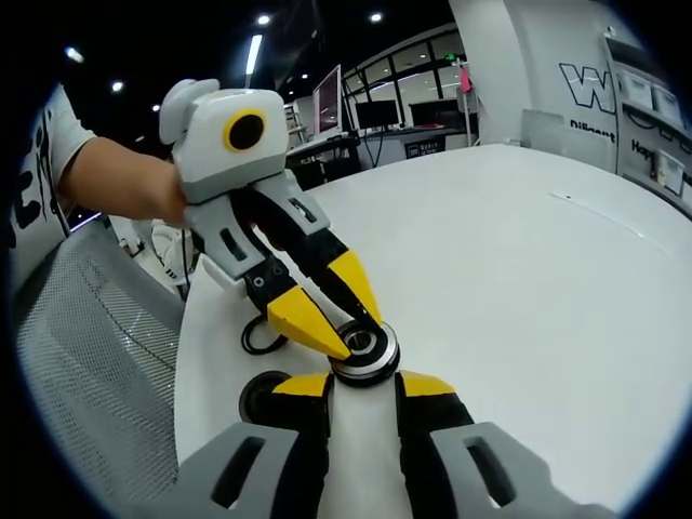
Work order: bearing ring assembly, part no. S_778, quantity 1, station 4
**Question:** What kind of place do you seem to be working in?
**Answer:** It looks like an indoor office or lab, with monitors and shelves in the background.

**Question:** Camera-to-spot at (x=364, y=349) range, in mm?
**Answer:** 119 mm

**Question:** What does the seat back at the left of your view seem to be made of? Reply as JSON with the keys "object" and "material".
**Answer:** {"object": "seat back", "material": "mesh fabric"}

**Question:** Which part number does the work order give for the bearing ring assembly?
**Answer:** S_778

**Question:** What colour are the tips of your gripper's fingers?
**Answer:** The fingertips are yellow.

